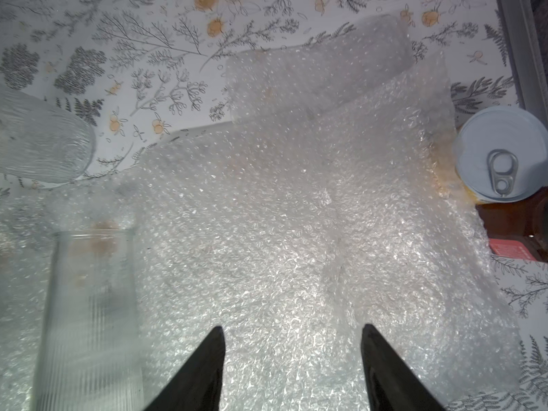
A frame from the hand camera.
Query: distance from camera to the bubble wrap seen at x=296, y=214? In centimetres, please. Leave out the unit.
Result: 23.7
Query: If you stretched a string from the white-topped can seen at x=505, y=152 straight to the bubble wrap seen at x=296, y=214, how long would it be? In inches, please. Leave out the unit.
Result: 7.2
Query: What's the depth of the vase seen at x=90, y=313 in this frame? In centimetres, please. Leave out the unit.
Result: 28.4
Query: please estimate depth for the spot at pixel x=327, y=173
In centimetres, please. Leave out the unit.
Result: 23.4
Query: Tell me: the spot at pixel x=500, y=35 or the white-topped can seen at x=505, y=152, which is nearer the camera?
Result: white-topped can seen at x=505, y=152
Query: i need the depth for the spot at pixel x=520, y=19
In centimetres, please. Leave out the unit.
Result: 25.7
